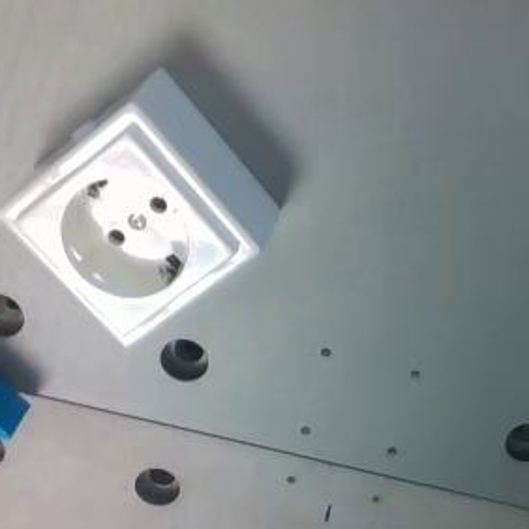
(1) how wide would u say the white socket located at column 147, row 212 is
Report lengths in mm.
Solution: 73 mm
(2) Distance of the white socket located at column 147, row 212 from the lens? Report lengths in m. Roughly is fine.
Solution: 0.38 m
